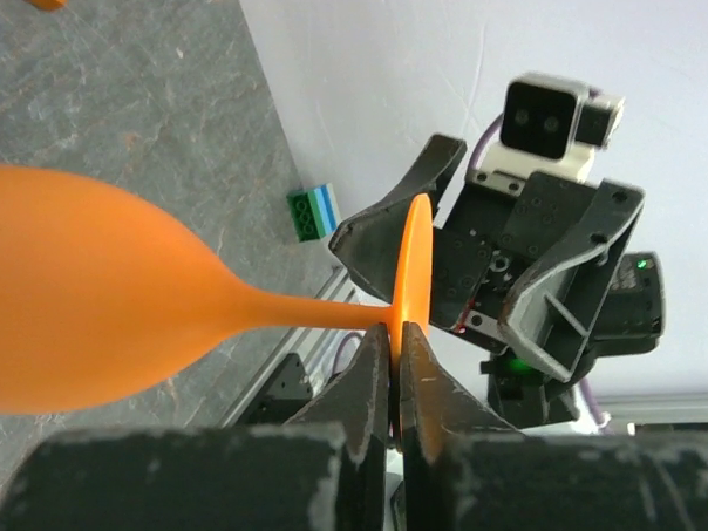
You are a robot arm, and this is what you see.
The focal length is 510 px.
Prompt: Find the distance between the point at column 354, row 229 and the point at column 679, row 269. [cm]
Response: 60.2

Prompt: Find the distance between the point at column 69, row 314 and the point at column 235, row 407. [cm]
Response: 41.3

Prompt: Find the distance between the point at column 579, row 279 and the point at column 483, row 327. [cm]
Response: 5.5

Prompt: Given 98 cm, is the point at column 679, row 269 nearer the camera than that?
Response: Yes

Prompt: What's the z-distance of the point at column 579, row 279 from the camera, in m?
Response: 0.237

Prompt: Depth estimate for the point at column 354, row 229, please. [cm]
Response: 21.5

